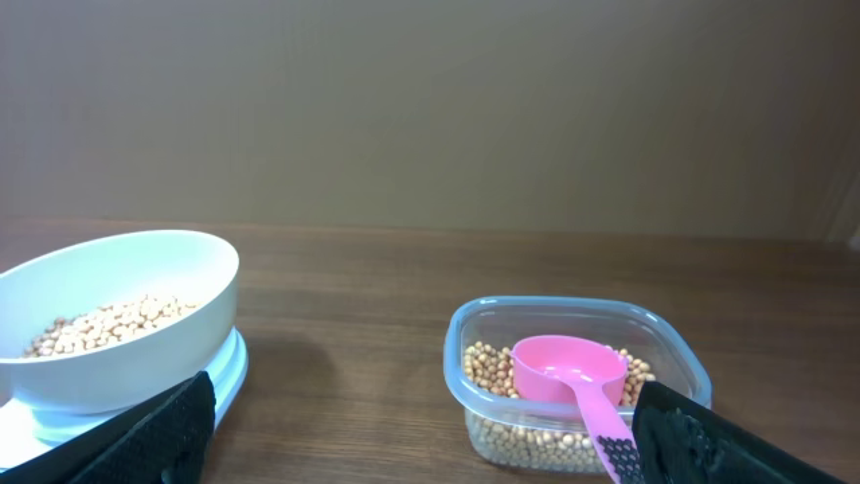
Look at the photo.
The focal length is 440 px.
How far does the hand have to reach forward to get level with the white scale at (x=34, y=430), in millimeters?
The white scale at (x=34, y=430): 126 mm.
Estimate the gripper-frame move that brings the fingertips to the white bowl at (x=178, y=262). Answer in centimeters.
Measured from the fingertips in the gripper frame, the white bowl at (x=178, y=262) lies 21.9 cm to the left, 10.4 cm down and 26.5 cm forward.
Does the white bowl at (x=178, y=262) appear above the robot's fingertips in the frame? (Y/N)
Y.
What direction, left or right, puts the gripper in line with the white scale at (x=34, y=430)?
Left, as far as I can tell.
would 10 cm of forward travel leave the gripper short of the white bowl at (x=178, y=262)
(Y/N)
Y
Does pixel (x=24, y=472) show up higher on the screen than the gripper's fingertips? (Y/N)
N.
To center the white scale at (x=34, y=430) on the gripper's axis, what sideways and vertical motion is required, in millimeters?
Aligning the claw with the white scale at (x=34, y=430) in the gripper's own frame takes 249 mm to the left and 152 mm down.
